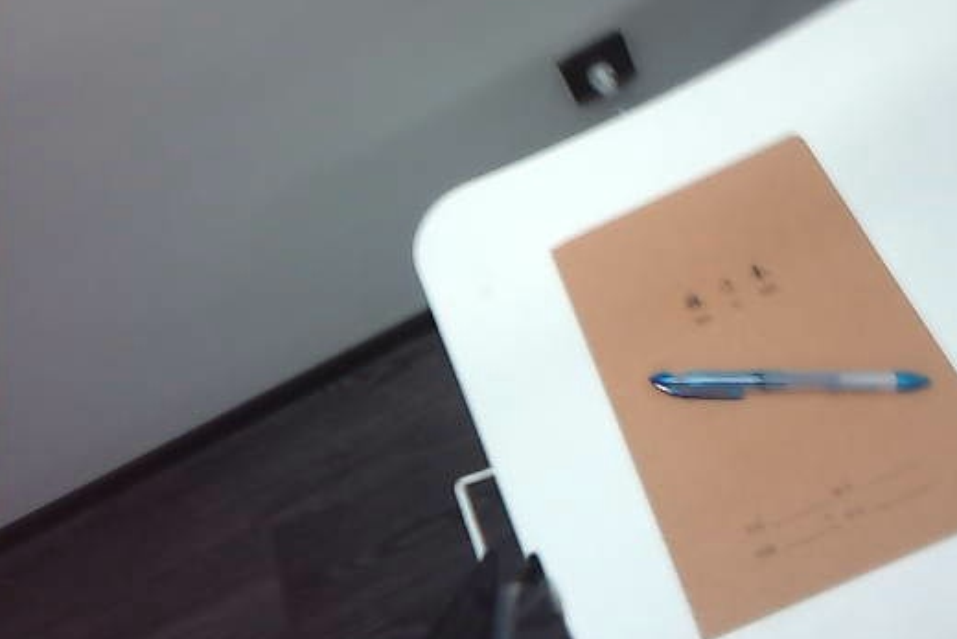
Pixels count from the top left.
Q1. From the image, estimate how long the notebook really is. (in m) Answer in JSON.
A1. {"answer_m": 0.249}

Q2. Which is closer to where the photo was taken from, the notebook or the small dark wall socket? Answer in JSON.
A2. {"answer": "notebook"}

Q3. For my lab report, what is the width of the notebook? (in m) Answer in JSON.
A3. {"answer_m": 0.176}

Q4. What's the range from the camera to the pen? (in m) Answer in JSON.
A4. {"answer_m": 0.461}

